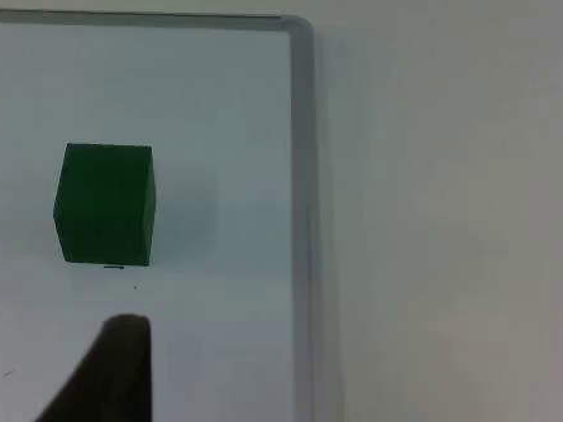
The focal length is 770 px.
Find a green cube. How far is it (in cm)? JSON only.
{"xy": [106, 196], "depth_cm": 40.2}
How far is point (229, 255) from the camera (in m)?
0.44
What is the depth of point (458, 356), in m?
0.39
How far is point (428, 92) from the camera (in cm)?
52.0
